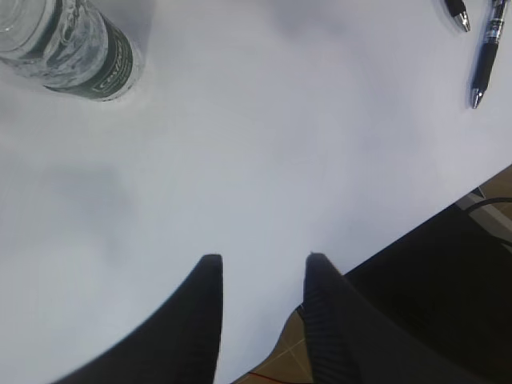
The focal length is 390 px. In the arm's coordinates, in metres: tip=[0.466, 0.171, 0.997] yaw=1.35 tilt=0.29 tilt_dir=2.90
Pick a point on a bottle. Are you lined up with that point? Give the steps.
Bottle: pixel (58, 43)
Going straight down, the gripper lands at: (258, 193)
Error right in the image ≈ -0.108 m
Error up in the image ≈ 0.094 m
Image right, in the arm's axes = (cos(yaw), sin(yaw)) = (cos(1.35), sin(1.35)) = (0.219, 0.976)
Image up, in the arm's axes = (-sin(yaw), cos(yaw)) = (-0.976, 0.219)
Move = error right × image right + error up × image up = -0.108 × (0.219, 0.976) + 0.094 × (-0.976, 0.219) = (-0.115, -0.085) m
New position = tip + move = (0.466, 0.171) + (-0.115, -0.085) = (0.351, 0.086) m
Length of the move = √((-0.115)² + (-0.085)²) = 0.143 m
Lined up (within 0.02 m)? 0.143 ≥ 0.02, so no
